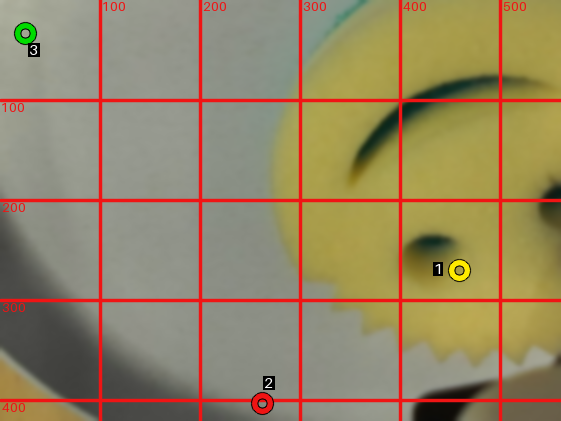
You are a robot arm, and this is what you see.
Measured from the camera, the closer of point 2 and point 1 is point 1.
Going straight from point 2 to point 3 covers 14.4 cm.
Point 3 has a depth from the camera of 18.3 cm.
